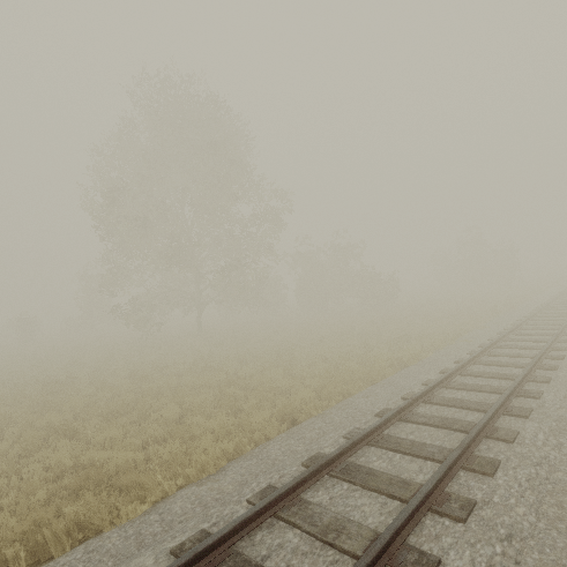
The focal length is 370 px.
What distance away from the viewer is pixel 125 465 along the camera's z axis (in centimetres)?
714

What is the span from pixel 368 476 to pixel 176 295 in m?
27.0

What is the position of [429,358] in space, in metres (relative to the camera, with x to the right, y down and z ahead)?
(5.04, 2.66, 13.00)

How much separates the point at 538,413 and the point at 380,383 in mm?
4037

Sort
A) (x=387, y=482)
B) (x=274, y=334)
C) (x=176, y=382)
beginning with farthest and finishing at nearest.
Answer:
(x=274, y=334)
(x=176, y=382)
(x=387, y=482)

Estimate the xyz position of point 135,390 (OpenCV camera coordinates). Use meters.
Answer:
(-5.58, 4.08, 13.53)

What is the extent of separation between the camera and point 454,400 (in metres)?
8.24

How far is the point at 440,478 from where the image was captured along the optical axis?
4.99 m

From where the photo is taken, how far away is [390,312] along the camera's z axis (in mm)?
28015

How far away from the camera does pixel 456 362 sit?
37.4 ft

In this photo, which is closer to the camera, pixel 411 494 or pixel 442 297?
pixel 411 494

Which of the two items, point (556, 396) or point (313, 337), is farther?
point (313, 337)

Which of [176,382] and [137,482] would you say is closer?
[137,482]

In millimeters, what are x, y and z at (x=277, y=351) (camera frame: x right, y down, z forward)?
(-308, 3332, 17652)

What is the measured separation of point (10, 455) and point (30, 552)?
4061 millimetres

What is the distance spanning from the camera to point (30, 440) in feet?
27.6

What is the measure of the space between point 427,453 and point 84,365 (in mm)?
18324

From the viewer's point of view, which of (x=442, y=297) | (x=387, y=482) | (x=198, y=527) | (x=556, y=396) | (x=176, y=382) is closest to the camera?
(x=198, y=527)

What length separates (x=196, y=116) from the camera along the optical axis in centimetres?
2221

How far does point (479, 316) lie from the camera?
2156cm

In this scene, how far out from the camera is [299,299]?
114 feet
